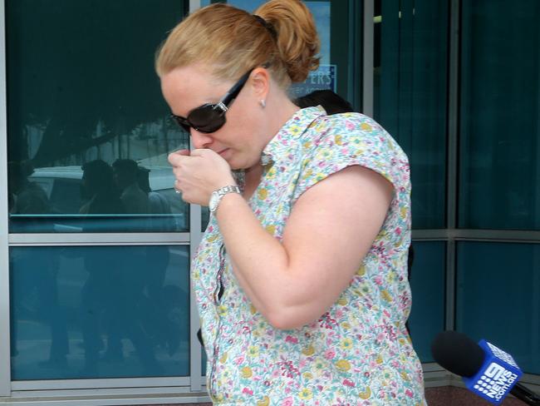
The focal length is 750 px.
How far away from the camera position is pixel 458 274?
5.40 metres

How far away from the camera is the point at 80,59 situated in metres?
4.81

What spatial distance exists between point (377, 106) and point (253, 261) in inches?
160

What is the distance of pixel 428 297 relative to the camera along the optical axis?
5371mm

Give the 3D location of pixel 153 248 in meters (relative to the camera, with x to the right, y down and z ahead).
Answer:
(-0.77, 0.30, 4.92)

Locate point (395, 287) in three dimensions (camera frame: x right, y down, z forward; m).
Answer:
(0.23, 0.15, 1.36)

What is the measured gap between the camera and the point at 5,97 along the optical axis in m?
4.67

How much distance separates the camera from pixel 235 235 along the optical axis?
121 centimetres

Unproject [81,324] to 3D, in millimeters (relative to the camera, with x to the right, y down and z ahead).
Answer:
(-1245, 806, 4934)

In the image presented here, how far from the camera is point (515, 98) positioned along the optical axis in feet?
16.8

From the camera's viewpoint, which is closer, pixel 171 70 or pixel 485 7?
pixel 171 70

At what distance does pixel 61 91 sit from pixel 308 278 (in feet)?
13.1

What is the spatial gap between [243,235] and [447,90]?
174 inches

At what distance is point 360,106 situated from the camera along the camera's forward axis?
5.05 m

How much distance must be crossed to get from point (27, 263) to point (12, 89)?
3.66 ft

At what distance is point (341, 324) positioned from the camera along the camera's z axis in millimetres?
1284

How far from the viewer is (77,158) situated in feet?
15.9

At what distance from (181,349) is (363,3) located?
2.62m

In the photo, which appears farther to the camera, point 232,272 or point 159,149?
point 159,149

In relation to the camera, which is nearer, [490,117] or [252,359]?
[252,359]

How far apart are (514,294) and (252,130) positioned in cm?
423
